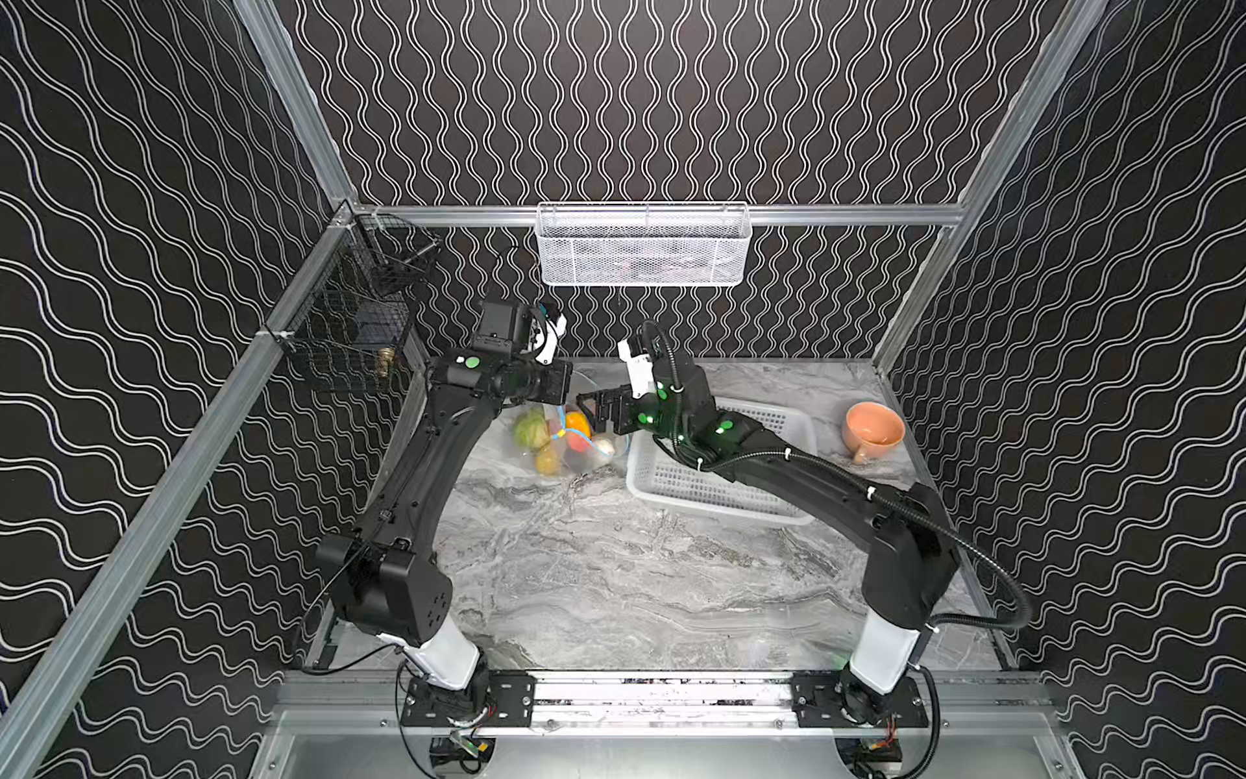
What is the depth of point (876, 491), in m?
0.494
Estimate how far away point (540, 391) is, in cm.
69.1
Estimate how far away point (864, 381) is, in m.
1.190
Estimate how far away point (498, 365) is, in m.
0.553
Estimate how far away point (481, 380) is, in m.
0.533
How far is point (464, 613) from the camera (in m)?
0.852
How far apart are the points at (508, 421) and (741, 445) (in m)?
0.659
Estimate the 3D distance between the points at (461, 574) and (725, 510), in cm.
49.4
